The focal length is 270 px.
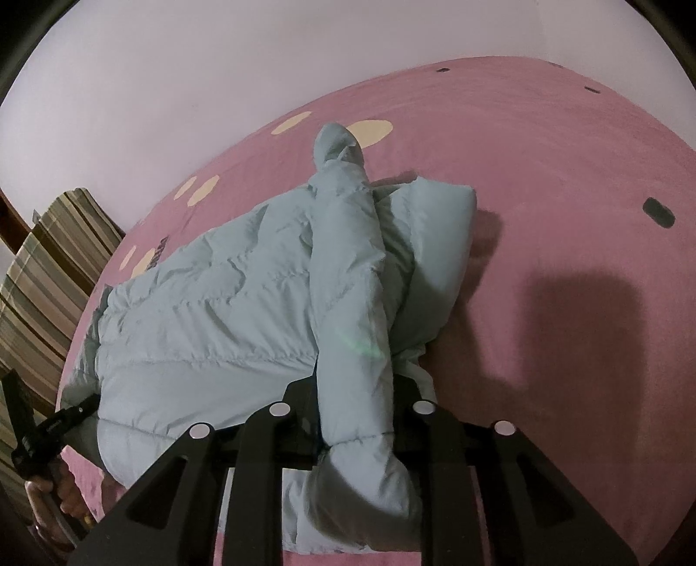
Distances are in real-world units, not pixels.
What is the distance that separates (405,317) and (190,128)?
34.95 inches

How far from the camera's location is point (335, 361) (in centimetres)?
8.0

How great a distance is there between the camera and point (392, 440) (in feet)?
0.204

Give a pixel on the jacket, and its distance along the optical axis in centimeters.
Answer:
[209, 313], 18.3 centimeters

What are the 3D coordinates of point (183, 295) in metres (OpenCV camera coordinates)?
(-0.152, 0.003, 0.206)

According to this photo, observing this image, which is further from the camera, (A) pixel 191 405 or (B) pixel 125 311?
(B) pixel 125 311

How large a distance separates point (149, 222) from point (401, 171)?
2.784 feet

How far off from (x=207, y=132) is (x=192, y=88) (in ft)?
0.538

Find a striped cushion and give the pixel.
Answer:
(39, 278)

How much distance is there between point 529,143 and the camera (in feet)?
0.630

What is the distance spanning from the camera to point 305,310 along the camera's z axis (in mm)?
157

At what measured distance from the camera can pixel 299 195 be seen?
0.622 ft

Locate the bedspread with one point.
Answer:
(566,174)

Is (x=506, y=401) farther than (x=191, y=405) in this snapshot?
No

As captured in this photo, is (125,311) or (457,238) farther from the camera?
(125,311)

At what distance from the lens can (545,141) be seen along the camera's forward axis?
0.608ft

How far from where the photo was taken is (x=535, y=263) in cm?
13.2

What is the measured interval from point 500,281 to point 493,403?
0.230 feet

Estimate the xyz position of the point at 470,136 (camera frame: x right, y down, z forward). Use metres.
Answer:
(0.129, -0.167, 0.231)

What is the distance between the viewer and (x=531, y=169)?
0.172m
